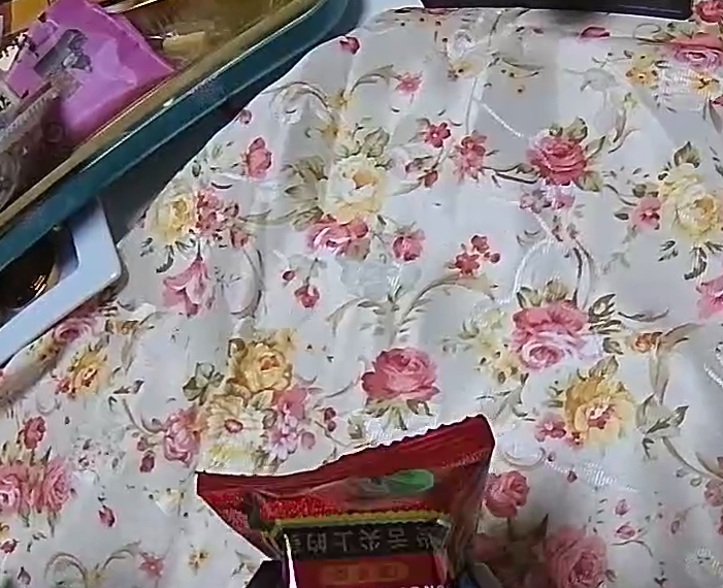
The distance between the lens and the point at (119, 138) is 334 millimeters.
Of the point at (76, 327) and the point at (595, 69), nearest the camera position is the point at (595, 69).
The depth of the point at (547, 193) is 287 millimeters.
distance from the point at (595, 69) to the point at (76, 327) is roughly 257 millimeters
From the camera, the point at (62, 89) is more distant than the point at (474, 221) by 45 millimeters.
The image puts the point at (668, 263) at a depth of 259 millimeters.
